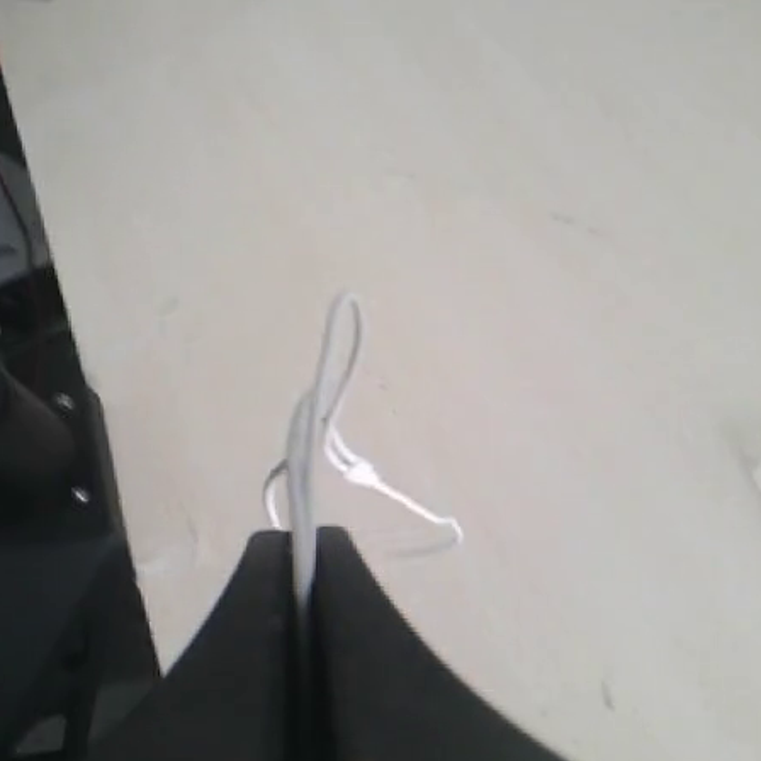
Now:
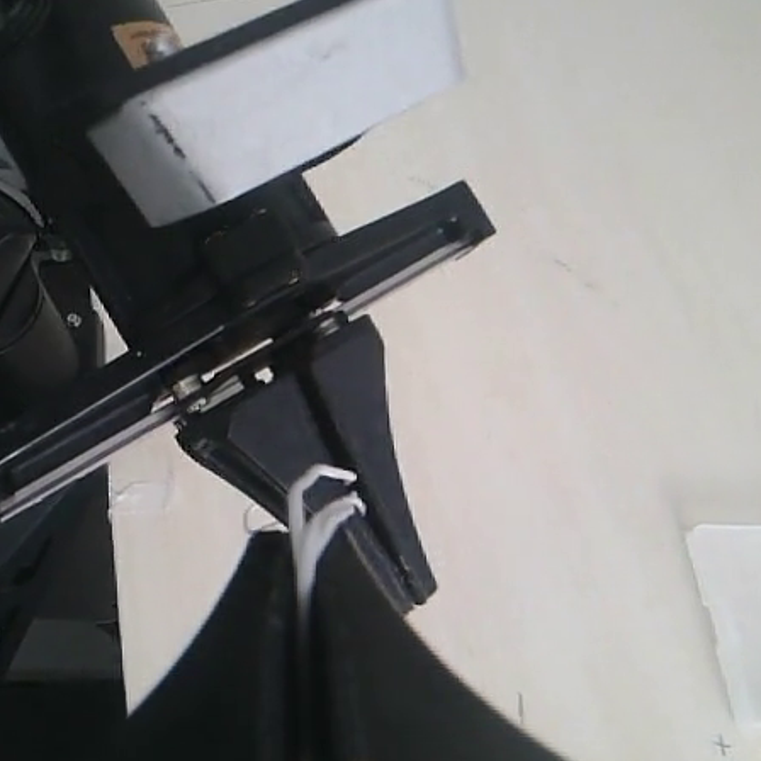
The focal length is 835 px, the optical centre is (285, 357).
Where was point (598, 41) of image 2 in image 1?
out of view
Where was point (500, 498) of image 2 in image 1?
[536, 479]
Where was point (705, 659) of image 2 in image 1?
out of view
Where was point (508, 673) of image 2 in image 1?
[586, 667]
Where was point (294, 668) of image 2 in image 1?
on the gripper
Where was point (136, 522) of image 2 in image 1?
[170, 591]
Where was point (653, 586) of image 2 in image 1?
[722, 537]
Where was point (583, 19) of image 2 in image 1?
out of view
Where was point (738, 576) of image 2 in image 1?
out of view
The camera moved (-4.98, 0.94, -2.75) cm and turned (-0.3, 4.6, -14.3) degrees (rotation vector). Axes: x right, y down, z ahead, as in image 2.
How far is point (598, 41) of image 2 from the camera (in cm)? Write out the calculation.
Same point in image 1: out of view, so can't triangulate
Estimated depth ≈ 72.9 cm
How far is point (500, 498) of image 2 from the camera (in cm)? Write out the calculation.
Same point in image 1: (536, 479)
Lens distortion: small
Without the rotation = (536, 479) rotated by (0.3, -4.6, 14.3) degrees = (429, 521)
Disparity in x = 429 - 500 = -71 px
Pixels from centre = 429 - 285 = 144 px
Depth = (focal length * move right - pixels from centre * move ahead) / disparity = (835 * (-4.98) - 144 * (-2.75)) / (-71) = (-4158.3 - (-396)) / (-71) = -3762.3 / (-71) = 53.0 cm
